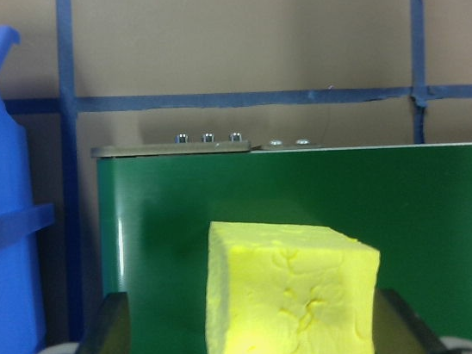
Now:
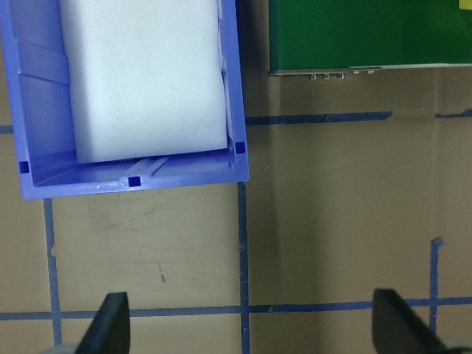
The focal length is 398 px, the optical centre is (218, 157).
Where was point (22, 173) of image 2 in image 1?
out of view
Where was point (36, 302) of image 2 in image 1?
out of view
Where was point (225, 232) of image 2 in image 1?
out of view
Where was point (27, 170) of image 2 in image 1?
out of view
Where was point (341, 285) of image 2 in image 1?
out of view
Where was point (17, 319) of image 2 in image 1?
out of view
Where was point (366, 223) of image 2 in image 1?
out of view
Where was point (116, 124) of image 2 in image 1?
out of view
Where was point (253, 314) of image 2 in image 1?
out of view
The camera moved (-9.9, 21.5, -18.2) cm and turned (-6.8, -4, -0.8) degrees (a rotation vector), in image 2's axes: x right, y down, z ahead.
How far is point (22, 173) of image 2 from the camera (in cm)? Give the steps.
Match in image 1: out of view, so can't triangulate
Depth by eye ≈ 29.3 cm
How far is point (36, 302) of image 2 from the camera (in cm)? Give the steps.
Match in image 1: out of view, so can't triangulate
Depth by eye ≈ 43.5 cm
